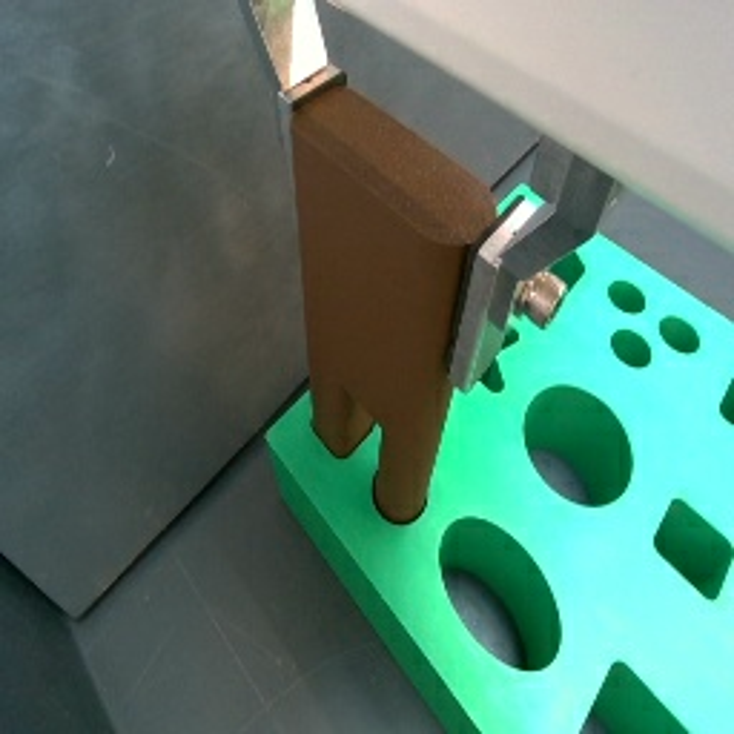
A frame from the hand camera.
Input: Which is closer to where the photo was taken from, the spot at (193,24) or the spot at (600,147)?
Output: spot at (600,147)
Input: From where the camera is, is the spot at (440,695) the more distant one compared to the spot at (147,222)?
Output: no
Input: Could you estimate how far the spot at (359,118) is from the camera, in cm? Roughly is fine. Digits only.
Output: 13
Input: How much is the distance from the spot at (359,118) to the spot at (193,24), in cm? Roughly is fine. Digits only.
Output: 17
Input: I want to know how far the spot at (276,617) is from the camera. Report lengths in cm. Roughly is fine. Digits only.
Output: 25
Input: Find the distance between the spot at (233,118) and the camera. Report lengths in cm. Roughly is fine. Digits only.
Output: 27
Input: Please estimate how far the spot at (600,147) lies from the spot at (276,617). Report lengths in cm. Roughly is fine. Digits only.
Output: 24
